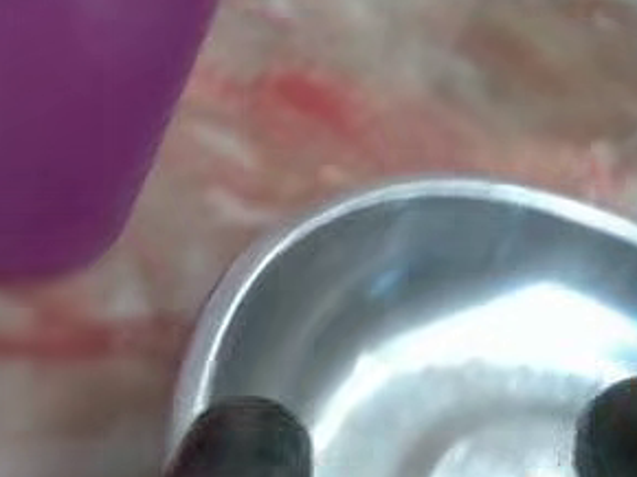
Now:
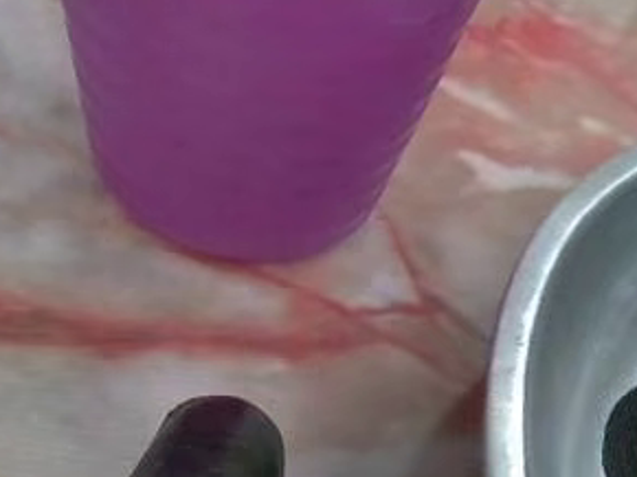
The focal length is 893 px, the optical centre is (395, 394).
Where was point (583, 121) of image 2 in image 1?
[323, 168]
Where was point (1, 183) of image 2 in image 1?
out of view
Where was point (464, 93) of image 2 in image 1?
[216, 139]
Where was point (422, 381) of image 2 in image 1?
[151, 384]
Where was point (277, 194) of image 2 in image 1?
[16, 219]
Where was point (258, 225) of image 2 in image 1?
[1, 245]
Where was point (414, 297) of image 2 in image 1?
[150, 313]
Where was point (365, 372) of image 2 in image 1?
[100, 375]
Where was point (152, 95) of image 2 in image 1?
out of view
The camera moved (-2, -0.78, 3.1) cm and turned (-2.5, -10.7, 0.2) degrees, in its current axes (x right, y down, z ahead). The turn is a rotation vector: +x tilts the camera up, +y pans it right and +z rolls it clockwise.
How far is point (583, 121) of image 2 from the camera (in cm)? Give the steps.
Match in image 1: (323, 168)
Lens distortion: small
Without the rotation = (323, 168) rotated by (2.5, 10.7, -0.2) degrees = (490, 125)
Disparity in x = 490 - 583 = -93 px
Pixels from centre = 490 - 395 = 95 px
Depth = (focal length * move right - pixels from centre * move ahead) / disparity = (893 * (-2) - 95 * 3.1) / (-93) = (-1786 - 294.5) / (-93) = -2080.5 / (-93) = 22.4 cm
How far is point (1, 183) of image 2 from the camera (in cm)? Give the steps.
Match in image 1: out of view, so can't triangulate
Depth: about 16.0 cm
